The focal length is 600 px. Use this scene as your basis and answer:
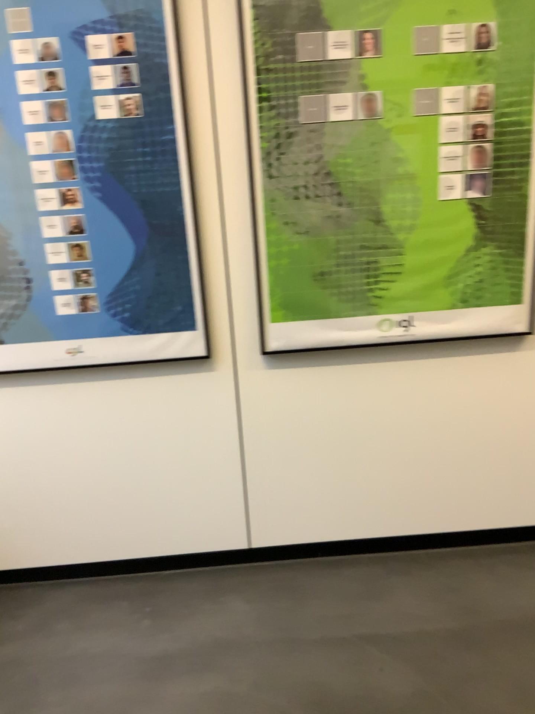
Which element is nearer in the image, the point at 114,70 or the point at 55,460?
the point at 114,70

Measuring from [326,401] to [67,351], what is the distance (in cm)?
90

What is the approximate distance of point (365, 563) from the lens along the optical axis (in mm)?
2230

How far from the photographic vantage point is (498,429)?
214 cm

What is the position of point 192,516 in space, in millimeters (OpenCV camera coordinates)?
(-274, 616, 2201)

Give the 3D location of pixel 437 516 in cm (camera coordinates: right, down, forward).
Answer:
(64, 63, 224)

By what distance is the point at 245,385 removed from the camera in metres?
2.06

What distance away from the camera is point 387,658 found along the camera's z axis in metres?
1.80

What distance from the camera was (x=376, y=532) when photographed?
7.41 feet

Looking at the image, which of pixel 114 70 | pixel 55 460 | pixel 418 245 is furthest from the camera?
pixel 55 460

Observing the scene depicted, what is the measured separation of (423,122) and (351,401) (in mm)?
931

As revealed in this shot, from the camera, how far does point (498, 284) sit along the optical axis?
1960 millimetres

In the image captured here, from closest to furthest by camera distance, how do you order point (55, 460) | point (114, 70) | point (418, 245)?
point (114, 70) < point (418, 245) < point (55, 460)

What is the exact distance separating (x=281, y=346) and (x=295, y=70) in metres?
0.85

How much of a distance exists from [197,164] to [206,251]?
26cm

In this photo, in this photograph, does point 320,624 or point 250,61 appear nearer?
point 250,61

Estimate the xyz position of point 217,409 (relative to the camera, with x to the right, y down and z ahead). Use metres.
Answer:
(-0.17, 0.21, 2.08)

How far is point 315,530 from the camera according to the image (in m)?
2.24

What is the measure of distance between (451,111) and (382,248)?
45 centimetres

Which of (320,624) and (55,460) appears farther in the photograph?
(55,460)

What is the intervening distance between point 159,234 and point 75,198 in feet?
0.90

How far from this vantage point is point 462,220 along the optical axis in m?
1.89

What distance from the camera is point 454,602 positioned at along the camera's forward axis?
2.01 m
